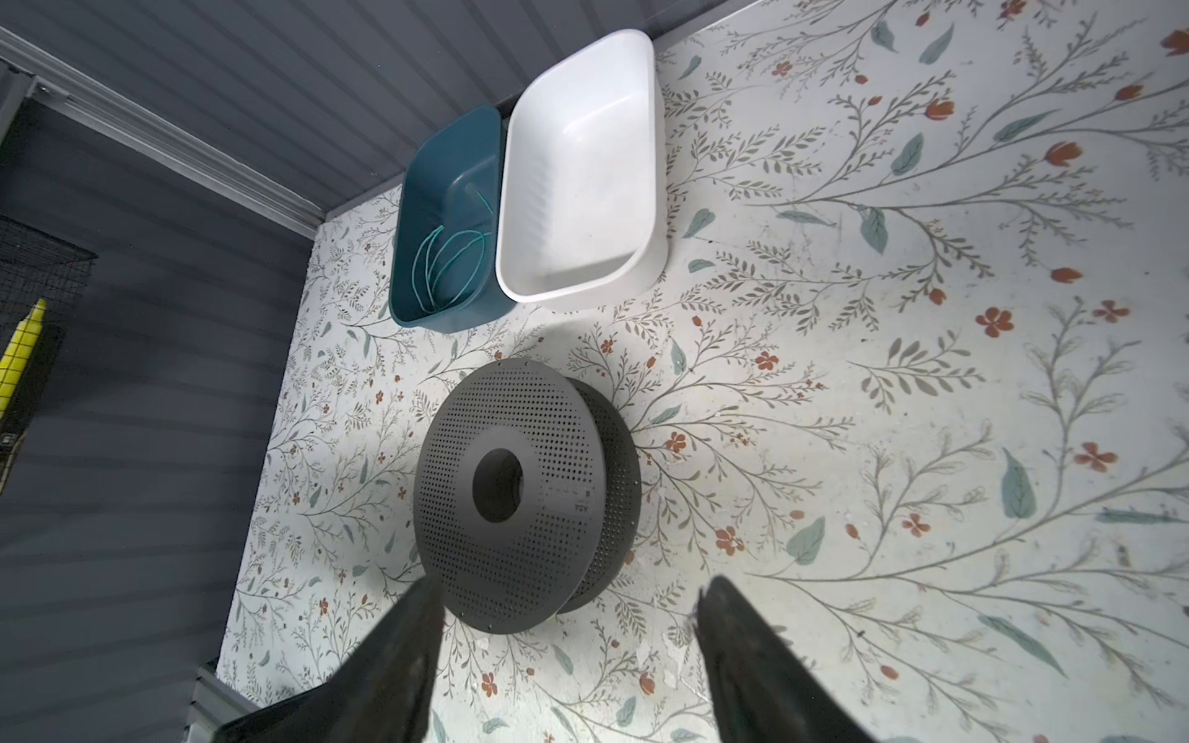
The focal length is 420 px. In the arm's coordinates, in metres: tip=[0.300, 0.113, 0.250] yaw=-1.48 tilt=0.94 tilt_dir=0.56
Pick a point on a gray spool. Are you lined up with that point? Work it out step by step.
Gray spool: at (526, 496)
Where the gripper would land if it went straight down: (753, 544)
Gap right in the picture ≈ -0.149 m
Gap up in the picture ≈ 0.032 m
Picture right, in the arm's axes = (cos(yaw), sin(yaw)) = (cos(-1.48), sin(-1.48)) = (0.091, -0.996)
Picture up, in the arm's axes = (-sin(yaw), cos(yaw)) = (0.996, 0.091)
Move = gap right × picture right + gap up × picture up = -0.149 × (0.091, -0.996) + 0.032 × (0.996, 0.091) = (0.018, 0.151) m
Goal = tip + move = (0.300, 0.113) + (0.018, 0.151) = (0.318, 0.264) m
Length of the move = √(0.018² + 0.151²) = 0.152 m
Lined up (within 0.02 m)? 0.152 ≥ 0.02, so no
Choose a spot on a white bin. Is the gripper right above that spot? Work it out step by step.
White bin: at (579, 243)
Where the gripper would land if it went straight down: (753, 544)
Gap right in the picture ≈ -0.131 m
Gap up in the picture ≈ 0.272 m
Picture right, in the arm's axes = (cos(yaw), sin(yaw)) = (cos(-1.48), sin(-1.48)) = (0.091, -0.996)
Picture up, in the arm's axes = (-sin(yaw), cos(yaw)) = (0.996, 0.091)
Move = gap right × picture right + gap up × picture up = -0.131 × (0.091, -0.996) + 0.272 × (0.996, 0.091) = (0.259, 0.155) m
Goal = tip + move = (0.300, 0.113) + (0.259, 0.155) = (0.559, 0.268) m
Length of the move = √(0.259² + 0.155²) = 0.302 m
Lined up (within 0.02 m)? 0.302 ≥ 0.02, so no
